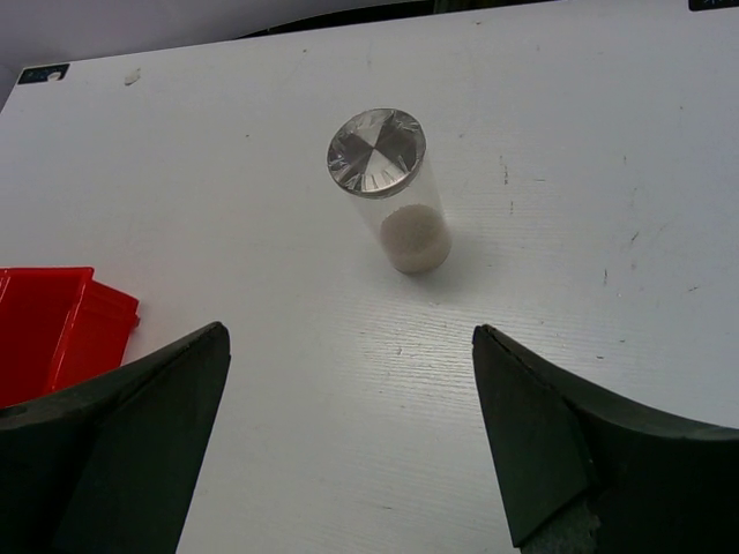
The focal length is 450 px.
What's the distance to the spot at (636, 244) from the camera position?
15.0 inches

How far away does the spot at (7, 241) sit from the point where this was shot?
24.5 inches

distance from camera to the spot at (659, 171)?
15.6 inches

